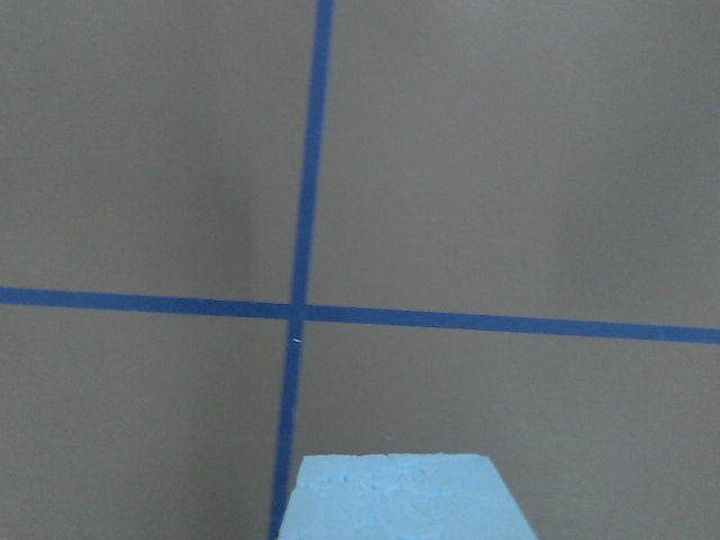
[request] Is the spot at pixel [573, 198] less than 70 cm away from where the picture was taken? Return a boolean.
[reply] True
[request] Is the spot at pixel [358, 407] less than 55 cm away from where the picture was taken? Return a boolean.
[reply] True
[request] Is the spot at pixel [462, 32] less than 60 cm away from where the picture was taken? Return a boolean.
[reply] True
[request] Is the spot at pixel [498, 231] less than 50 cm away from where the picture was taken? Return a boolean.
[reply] True
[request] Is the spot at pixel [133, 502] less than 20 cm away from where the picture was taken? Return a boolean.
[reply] False
